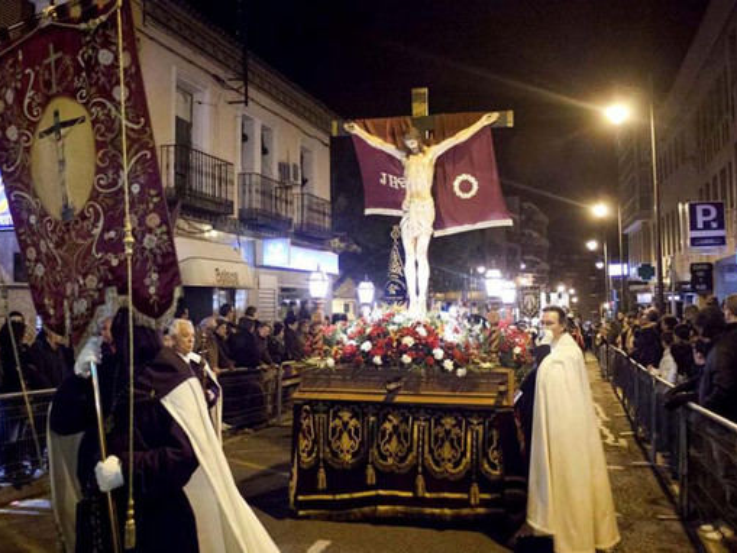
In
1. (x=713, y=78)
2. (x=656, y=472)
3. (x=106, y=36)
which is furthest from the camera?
(x=713, y=78)

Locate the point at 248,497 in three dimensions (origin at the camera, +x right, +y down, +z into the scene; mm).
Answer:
(-1266, 2322, 7759)

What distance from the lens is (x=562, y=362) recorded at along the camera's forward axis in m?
6.24

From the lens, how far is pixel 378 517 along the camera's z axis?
6960 mm

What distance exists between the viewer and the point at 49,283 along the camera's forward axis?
3777mm

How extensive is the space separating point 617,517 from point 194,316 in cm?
1341

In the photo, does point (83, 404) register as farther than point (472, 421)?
No

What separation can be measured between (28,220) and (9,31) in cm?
109

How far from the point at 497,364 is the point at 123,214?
15.1 ft

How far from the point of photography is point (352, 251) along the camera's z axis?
31.1 meters

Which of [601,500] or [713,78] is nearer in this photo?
[601,500]

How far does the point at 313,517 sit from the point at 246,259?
14.6 m

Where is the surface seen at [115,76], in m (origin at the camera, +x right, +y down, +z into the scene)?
(-1.25, -0.99, 3.60)

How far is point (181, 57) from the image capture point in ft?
58.3

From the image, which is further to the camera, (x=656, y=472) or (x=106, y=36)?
(x=656, y=472)

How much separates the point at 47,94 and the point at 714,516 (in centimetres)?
598

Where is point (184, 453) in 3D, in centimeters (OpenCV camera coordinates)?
(-91, 88, 363)

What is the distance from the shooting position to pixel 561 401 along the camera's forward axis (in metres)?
6.15

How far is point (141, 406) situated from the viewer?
3.68m

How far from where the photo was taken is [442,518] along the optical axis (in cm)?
683

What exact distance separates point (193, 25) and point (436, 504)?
1486 cm

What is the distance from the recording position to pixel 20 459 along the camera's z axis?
7.93m

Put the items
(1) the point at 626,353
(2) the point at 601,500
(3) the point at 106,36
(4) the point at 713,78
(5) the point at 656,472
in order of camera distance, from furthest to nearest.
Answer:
1. (4) the point at 713,78
2. (1) the point at 626,353
3. (5) the point at 656,472
4. (2) the point at 601,500
5. (3) the point at 106,36
